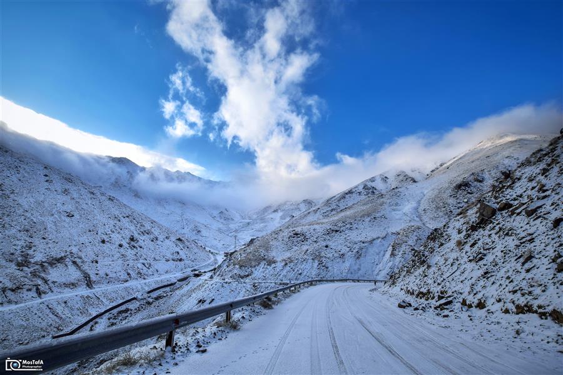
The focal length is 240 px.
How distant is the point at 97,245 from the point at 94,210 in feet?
50.5

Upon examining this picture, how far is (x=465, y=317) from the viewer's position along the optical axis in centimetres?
965

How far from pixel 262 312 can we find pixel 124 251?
5501 centimetres

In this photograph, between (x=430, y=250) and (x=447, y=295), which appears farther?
(x=430, y=250)

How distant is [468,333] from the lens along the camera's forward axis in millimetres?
7883

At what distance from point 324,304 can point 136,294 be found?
134 ft

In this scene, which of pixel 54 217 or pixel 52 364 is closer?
pixel 52 364

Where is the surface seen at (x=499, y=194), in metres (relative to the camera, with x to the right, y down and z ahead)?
(15.26, 0.46, 17.12)

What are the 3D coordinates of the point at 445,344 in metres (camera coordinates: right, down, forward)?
(4.50, 4.31, 6.73)

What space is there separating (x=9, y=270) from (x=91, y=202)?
3419 centimetres

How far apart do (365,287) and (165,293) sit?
34733 millimetres

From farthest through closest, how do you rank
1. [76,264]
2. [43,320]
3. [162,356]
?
1. [76,264]
2. [43,320]
3. [162,356]

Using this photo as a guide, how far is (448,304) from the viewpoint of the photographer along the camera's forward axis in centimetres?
1138

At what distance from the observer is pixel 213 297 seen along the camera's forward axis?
27.3 m

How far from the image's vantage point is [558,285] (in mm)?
7750

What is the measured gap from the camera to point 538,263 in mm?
9211

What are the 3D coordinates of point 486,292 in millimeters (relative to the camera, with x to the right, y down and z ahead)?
(8565, 4380, 10227)

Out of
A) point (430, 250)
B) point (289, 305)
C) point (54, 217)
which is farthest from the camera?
point (54, 217)

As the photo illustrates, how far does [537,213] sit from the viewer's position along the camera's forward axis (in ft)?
38.8

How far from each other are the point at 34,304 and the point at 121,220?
1530 inches

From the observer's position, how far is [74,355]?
3.79 meters

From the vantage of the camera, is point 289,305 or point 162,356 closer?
point 162,356

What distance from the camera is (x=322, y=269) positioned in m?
49.6
